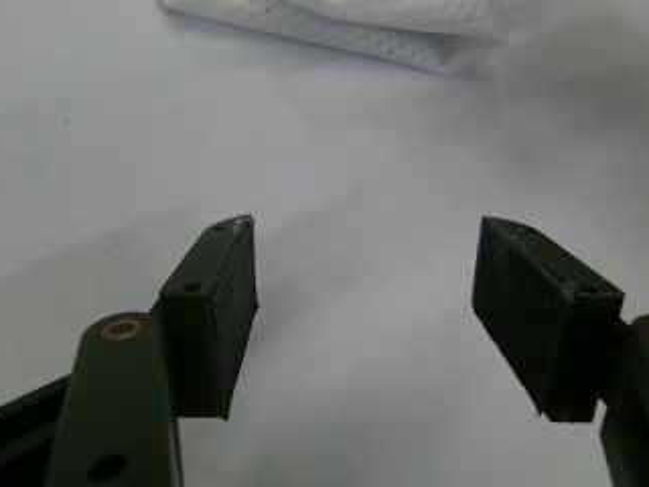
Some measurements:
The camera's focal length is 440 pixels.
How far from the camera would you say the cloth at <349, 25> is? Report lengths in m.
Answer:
0.177 m
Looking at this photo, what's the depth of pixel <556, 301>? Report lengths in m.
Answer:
0.072 m
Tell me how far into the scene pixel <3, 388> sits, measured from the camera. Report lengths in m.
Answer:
0.106 m
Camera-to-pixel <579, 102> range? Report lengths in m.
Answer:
0.232 m
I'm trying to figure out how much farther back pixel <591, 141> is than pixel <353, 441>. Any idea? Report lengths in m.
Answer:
0.095 m
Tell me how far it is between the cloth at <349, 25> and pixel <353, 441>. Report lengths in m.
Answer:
0.154 m
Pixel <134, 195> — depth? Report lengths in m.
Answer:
0.135 m
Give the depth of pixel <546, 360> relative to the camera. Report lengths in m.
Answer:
0.075 m
